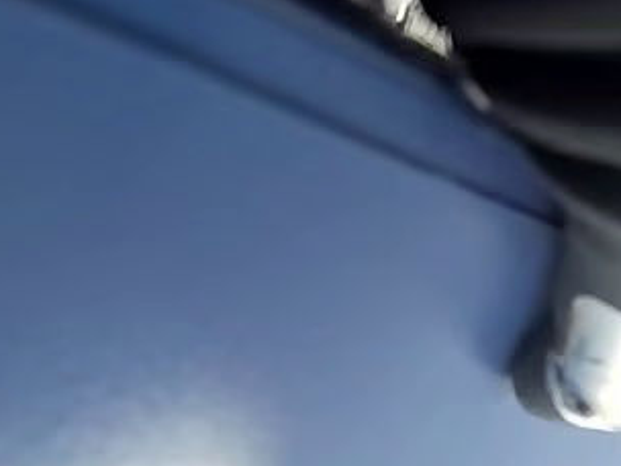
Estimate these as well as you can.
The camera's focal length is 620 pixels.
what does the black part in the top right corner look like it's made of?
maybe smooth plastic
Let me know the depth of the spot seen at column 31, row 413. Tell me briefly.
It's 0.056 m away.
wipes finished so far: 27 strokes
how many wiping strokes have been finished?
27 strokes have been finished so far.
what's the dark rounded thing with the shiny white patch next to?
a smooth blue surface
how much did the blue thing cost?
i can't tell its price from a photo.
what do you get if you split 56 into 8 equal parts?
each part would be 7.
